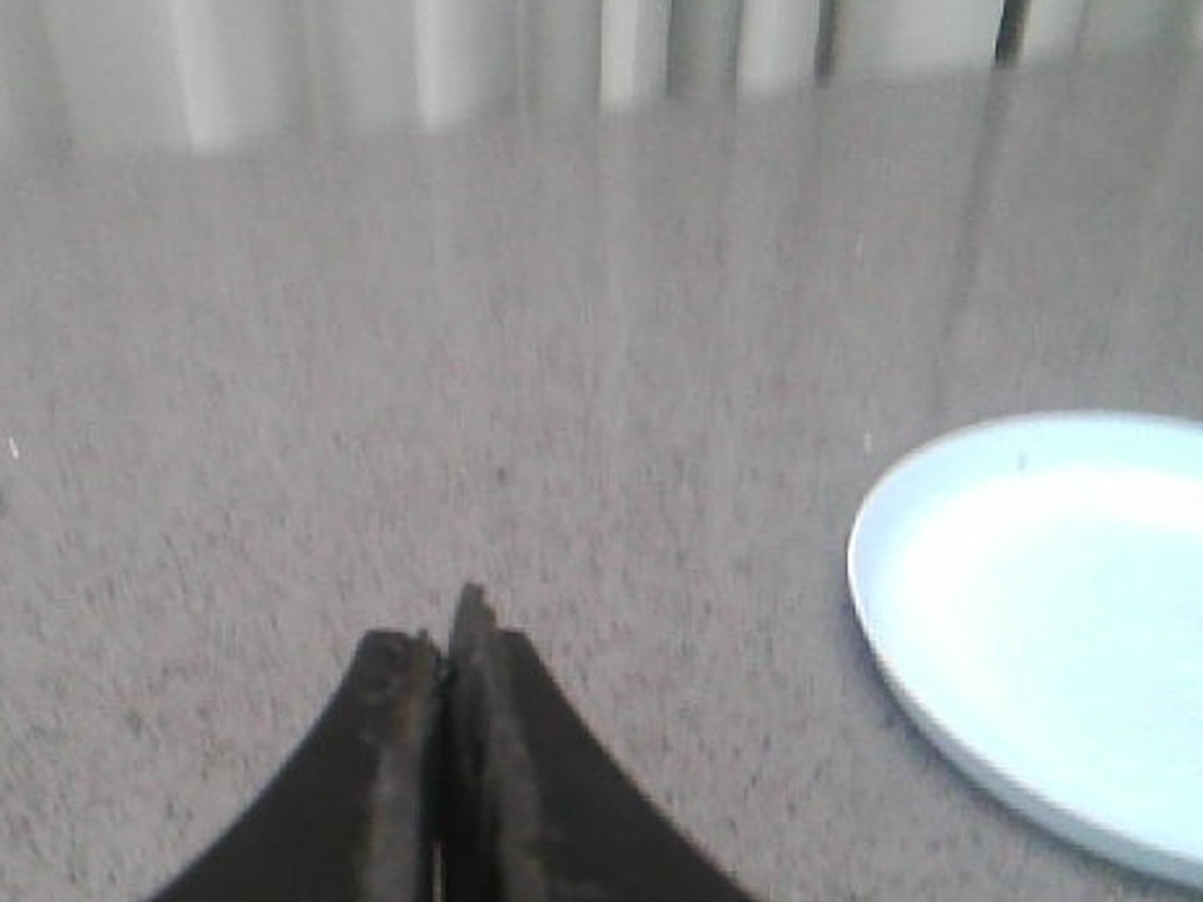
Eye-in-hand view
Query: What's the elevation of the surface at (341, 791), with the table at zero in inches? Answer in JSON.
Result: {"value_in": 8.1}
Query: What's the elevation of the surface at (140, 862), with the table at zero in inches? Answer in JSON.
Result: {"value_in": 0.0}
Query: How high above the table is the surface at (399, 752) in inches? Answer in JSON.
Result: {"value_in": 7.9}
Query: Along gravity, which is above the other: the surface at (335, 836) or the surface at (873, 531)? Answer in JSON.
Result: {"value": "surface at (335, 836)"}
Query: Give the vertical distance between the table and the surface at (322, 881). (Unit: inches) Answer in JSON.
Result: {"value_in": 8.3}
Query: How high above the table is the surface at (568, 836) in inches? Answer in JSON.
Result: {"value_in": 8.1}
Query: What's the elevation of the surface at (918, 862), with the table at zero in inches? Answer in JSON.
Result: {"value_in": 0.0}
